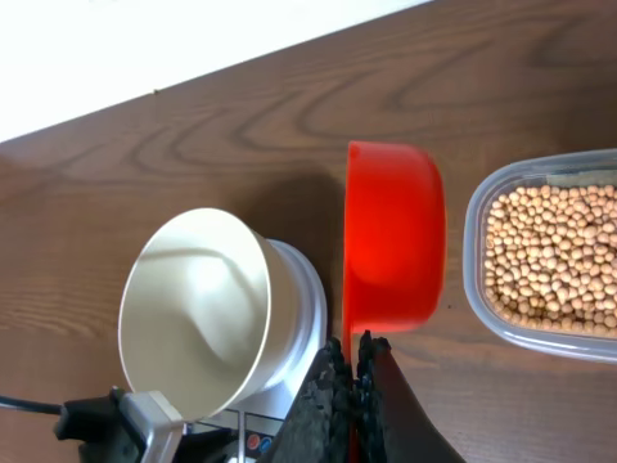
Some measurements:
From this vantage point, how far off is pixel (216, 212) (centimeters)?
The camera is 34cm from pixel (216, 212).

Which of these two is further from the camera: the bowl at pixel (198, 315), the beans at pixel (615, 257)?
The bowl sits farther back.

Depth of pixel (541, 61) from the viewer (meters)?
It's about 0.33m away.

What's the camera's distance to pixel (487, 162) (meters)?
Pixel (487, 162) sits about 0.34m away.

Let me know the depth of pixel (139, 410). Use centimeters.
Pixel (139, 410) sits about 27cm away.

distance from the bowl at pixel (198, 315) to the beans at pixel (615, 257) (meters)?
Around 0.35m, point to point.

